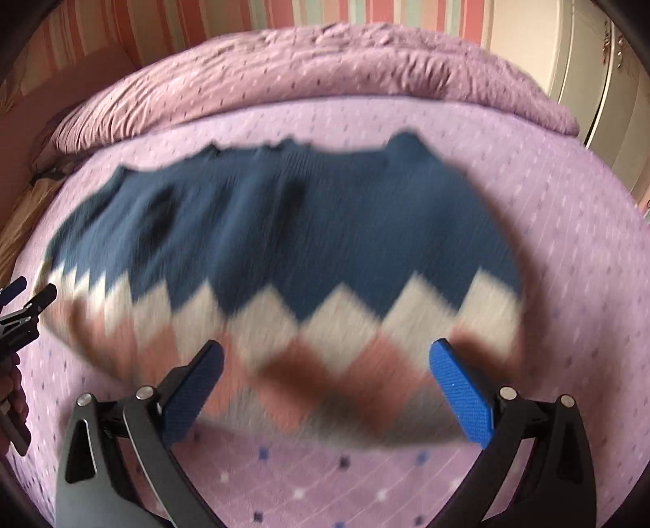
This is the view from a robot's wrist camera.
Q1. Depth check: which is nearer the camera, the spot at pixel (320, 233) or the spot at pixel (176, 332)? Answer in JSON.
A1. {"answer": "spot at pixel (176, 332)"}

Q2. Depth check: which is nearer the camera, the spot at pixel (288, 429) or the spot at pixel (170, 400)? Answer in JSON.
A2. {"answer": "spot at pixel (170, 400)"}

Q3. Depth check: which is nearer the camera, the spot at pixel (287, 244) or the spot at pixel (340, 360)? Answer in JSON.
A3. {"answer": "spot at pixel (340, 360)"}

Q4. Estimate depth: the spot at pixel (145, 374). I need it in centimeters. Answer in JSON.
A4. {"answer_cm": 12.8}

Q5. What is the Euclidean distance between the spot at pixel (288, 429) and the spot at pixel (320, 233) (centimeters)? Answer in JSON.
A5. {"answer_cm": 13.5}

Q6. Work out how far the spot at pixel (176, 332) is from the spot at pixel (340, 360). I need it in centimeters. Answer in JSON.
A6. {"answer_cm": 10.6}

